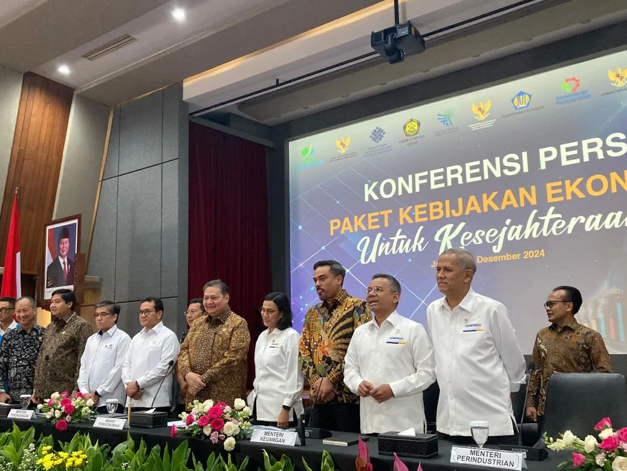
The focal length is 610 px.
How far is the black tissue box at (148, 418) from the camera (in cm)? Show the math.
Endpoints: (129, 418), (168, 418)
Real span ≈ 16.1 cm
Span in the image = 168 - 129 = 39 px
Depth = focal length × real span / span in the image = 610 × 16.1 / 39 = 251.8 cm
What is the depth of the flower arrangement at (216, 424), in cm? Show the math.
Endpoints: (180, 418), (251, 418)
Real span ≈ 25.7 cm
Span in the image = 251 - 180 = 71 px
Depth = focal length × real span / span in the image = 610 × 25.7 / 71 = 220.8 cm
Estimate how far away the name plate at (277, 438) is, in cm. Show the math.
Endpoints: (252, 433), (297, 439)
Real span ≈ 15.8 cm
Span in the image = √((297 - 252)² + (439 - 433)²) = 45 px
Depth = focal length × real span / span in the image = 610 × 15.8 / 45 = 214.2 cm
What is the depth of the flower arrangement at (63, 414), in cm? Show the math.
Endpoints: (37, 407), (96, 407)
Real span ≈ 27.2 cm
Span in the image = 96 - 37 = 59 px
Depth = focal length × real span / span in the image = 610 × 27.2 / 59 = 281.2 cm
